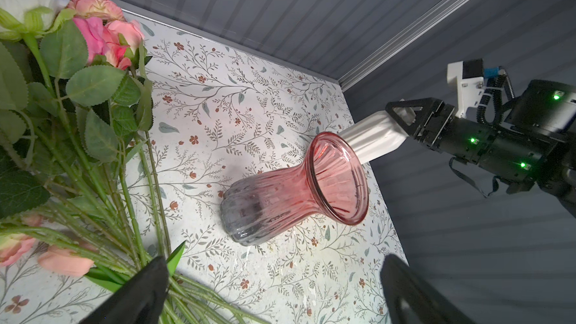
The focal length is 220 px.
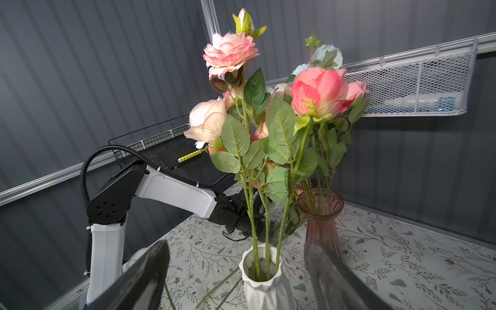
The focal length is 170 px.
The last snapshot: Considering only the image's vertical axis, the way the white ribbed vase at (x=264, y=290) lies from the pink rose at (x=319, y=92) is down.
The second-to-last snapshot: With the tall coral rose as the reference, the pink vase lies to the right in the picture.
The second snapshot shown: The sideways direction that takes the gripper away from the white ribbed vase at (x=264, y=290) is left.
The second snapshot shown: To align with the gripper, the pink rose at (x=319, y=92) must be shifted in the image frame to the left.
